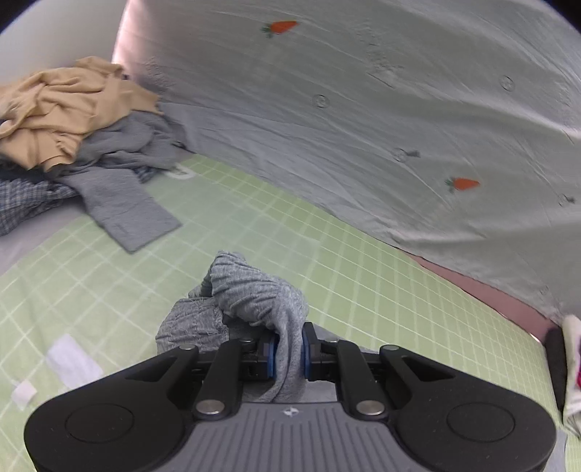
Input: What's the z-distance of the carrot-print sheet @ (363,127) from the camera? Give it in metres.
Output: 0.463
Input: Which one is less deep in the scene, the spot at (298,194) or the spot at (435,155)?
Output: spot at (435,155)
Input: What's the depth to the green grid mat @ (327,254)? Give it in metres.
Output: 0.439
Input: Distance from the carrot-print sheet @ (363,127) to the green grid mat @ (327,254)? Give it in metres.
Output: 0.263
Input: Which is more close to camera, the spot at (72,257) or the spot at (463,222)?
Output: spot at (72,257)
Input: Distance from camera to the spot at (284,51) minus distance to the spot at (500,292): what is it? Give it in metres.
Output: -0.132
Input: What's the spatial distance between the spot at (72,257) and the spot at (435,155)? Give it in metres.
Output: 0.604
